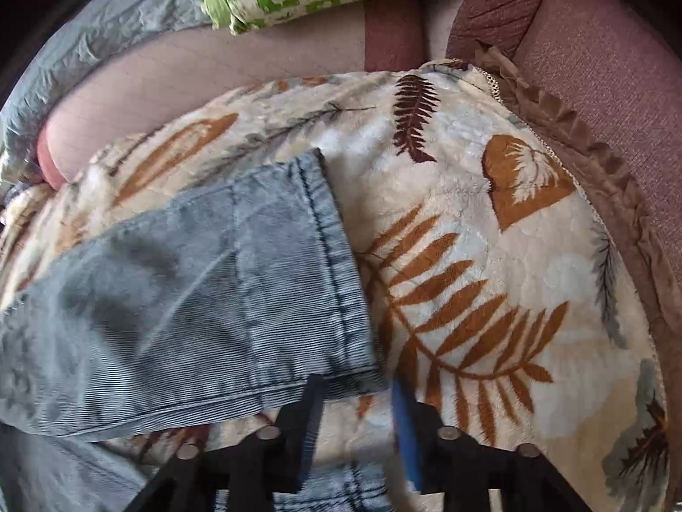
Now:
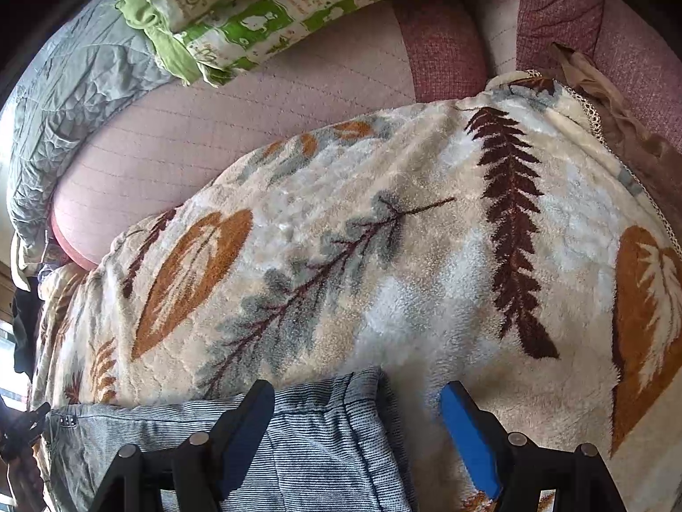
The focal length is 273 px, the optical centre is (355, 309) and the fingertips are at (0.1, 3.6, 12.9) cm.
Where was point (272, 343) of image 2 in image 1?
[246, 161]
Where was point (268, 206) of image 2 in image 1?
[250, 110]
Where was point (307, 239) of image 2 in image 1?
[277, 121]
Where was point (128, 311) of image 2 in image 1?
[112, 182]
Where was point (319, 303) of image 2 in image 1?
[283, 141]
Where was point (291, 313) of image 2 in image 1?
[262, 148]
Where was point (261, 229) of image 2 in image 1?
[243, 119]
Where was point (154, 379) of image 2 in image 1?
[131, 211]
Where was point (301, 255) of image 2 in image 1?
[272, 126]
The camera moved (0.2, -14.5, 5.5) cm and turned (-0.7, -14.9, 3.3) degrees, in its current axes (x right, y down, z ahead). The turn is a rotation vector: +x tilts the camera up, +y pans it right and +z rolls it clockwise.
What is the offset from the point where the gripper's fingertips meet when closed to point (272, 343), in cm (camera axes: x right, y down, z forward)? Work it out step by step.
Same point in image 1: (246, 161)
Lens distortion: too large to triangulate
Estimated depth ~ 15.6 cm
Right of the camera ~ -4.9 cm
Down from the camera ~ 2.0 cm
From the fingertips = (right, down, depth) - fingertips = (-4.9, 2.0, 15.6) - (0.1, 3.6, 12.9) = (-5.0, -1.6, 2.7) cm
Between the fingers? no
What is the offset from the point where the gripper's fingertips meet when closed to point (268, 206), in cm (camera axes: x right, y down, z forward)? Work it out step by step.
Same point in image 1: (250, 110)
Lens distortion: too large to triangulate
Estimated depth ~ 20.6 cm
Right of the camera ~ -7.2 cm
Down from the camera ~ -8.5 cm
From the fingertips = (right, down, depth) - fingertips = (-7.2, -8.5, 20.6) - (0.1, 3.6, 12.9) = (-7.3, -12.1, 7.7) cm
Between the fingers? no
